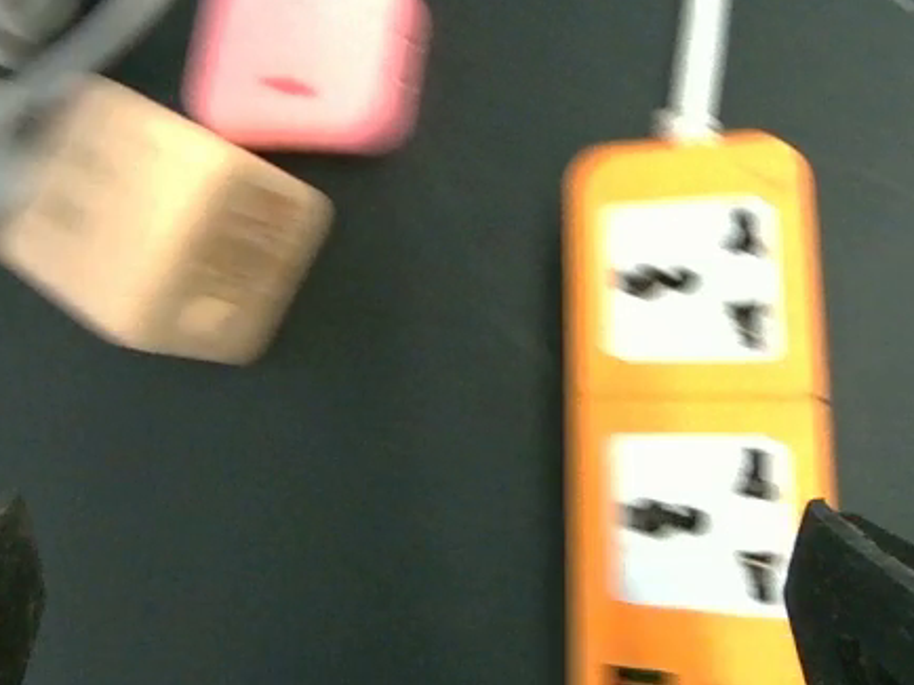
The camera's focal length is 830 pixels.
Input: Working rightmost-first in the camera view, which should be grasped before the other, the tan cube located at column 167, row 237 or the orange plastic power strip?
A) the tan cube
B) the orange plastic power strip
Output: B
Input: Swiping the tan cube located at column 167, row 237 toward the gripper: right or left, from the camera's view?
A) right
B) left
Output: A
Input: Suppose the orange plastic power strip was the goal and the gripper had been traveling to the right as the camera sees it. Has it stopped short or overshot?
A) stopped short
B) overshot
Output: A
